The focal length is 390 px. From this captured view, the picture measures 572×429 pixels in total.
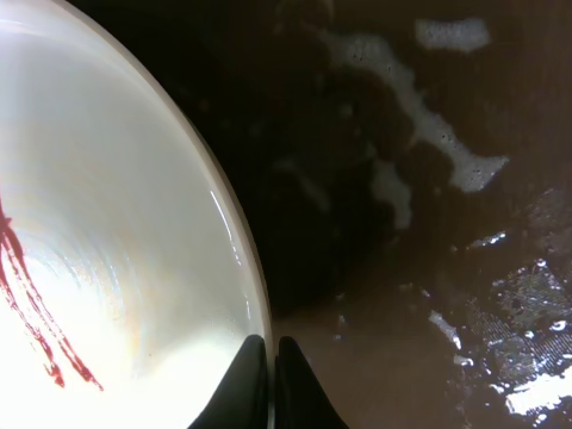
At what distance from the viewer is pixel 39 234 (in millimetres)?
119

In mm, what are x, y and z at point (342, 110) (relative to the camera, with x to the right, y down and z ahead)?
(13, -24, 90)

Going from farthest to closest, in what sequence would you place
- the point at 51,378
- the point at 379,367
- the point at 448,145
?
the point at 51,378
the point at 379,367
the point at 448,145

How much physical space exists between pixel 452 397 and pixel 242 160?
82 millimetres

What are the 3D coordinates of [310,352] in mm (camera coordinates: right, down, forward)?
(7, 40, 112)

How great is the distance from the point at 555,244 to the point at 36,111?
0.449ft

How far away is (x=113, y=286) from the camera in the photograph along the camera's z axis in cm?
11.6

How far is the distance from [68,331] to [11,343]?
28mm

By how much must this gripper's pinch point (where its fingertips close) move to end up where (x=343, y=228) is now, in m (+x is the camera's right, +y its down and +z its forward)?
(0.019, -0.031, 0.003)

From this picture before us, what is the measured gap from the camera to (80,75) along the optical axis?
0.103m

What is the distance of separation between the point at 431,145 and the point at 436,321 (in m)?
0.043

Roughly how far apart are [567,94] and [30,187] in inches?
5.50

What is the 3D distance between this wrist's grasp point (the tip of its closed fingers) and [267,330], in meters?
0.010

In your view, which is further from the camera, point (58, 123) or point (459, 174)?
point (58, 123)

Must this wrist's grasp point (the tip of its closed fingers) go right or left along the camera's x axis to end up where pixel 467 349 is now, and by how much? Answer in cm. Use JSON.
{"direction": "right", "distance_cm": 4.9}

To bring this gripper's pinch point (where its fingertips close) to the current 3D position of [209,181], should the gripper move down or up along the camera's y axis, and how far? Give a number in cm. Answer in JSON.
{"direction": "up", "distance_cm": 4.3}

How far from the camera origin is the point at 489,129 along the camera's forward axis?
0.269 feet

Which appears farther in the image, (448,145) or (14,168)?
(14,168)

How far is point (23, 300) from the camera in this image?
0.418 ft

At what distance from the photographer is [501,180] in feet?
0.275

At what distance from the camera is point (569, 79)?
0.075 meters

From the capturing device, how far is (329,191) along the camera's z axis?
0.097m

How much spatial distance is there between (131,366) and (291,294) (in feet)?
0.187

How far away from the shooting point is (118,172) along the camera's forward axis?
107 mm

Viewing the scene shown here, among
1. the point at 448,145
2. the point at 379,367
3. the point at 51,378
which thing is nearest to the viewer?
the point at 448,145

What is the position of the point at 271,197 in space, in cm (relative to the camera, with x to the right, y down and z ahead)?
(-0.4, -0.5, 10.2)
